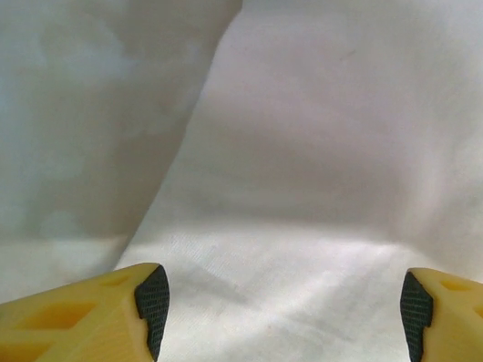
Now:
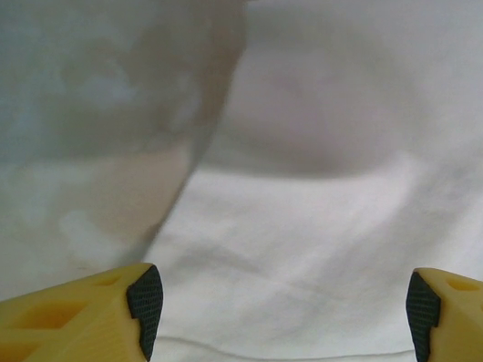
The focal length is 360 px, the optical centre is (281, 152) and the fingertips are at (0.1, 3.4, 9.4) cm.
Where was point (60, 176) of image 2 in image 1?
[42, 168]
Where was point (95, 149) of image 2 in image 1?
[83, 137]
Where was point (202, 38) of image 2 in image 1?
out of view
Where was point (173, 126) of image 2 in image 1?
[180, 109]
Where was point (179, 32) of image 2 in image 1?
out of view
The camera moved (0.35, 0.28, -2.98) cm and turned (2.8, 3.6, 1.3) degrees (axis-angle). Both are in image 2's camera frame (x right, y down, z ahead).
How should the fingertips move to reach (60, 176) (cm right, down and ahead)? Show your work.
Same point in image 1: (42, 168)
Lens distortion: small
With the camera's turn undone = (42, 168) rotated by (-2.8, -3.6, -1.3) degrees = (8, 193)
Disparity in x = 8 − 60 = -52 px
Pixels from centre = 8 − 281 = -273 px
Depth = (focal length × move right − pixels from centre × move ahead) / disparity = (360 × 0.35 − (-273) × (-2.98)) / (-52) = (126 − 813.54) / (-52) = -687.54 / (-52) = 13.2 cm
Right of the camera = (x − centre x) × depth / focal length = (60 − 281) × 13.2 / 360 = -8.1 cm
Down from the camera = (y − centre y) × depth / focal length = (176 − 152) × 13.2 / 360 = 0.9 cm
Offset = (right, down, depth) − fingertips = (-8.1, 0.9, 13.2) − (0.1, 3.4, 9.4) = (-8.2, -2.5, 3.8) cm
Would the fingertips close on that exact spot? no
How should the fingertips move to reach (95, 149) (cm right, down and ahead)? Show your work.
Same point in image 1: (83, 137)
Lens distortion: small
With the camera's turn undone = (83, 137) rotated by (-2.8, -3.6, -1.3) degrees = (52, 159)
Disparity in x = 52 − 95 = -43 px
Pixels from centre = 52 − 281 = -229 px
Depth = (focal length × move right − pixels from centre × move ahead) / disparity = (360 × 0.35 − (-229) × (-2.98)) / (-43) = (126 − 682.42) / (-43) = -556.42 / (-43) = 12.9 cm
Right of the camera = (x − centre x) × depth / focal length = (95 − 281) × 12.9 / 360 = -6.7 cm
Down from the camera = (y − centre y) × depth / focal length = (149 − 152) × 12.9 / 360 = -0.1 cm
Offset = (right, down, depth) − fingertips = (-6.7, -0.1, 12.9) − (0.1, 3.4, 9.4) = (-6.8, -3.5, 3.5) cm
Would the fingertips close on that exact spot? no
